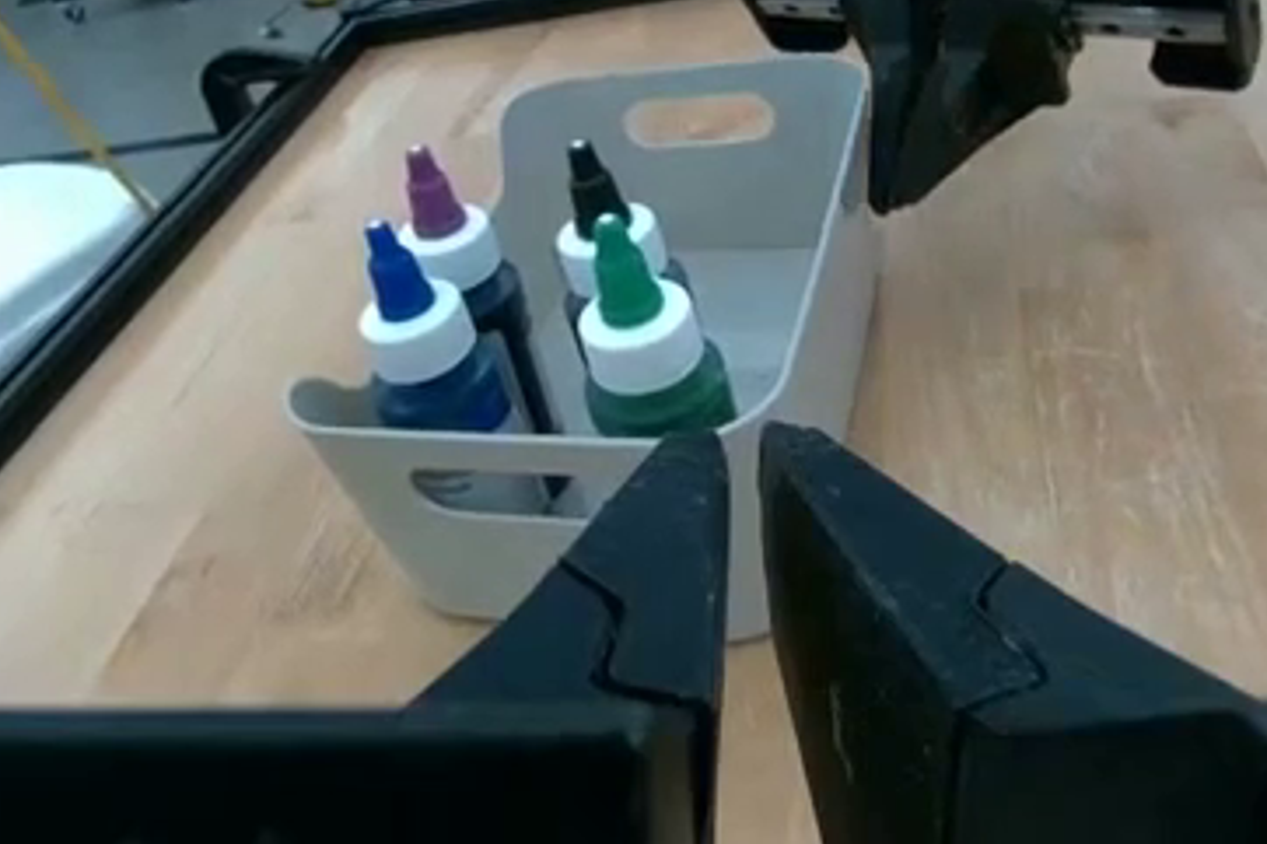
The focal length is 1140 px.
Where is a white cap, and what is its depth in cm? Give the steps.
Location: (642, 355)
Opposite edges: (585, 358), (694, 322)
Apparent size = √((694 - 585)² + (358 - 322)²) = 115 px
Physical size ≈ 2.7 cm
Depth = focal length × physical size / apparent size = 1140 × 2.7 / 115 = 26.8 cm
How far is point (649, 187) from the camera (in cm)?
45.7
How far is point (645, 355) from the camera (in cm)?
26.2
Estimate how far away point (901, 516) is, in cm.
8.4
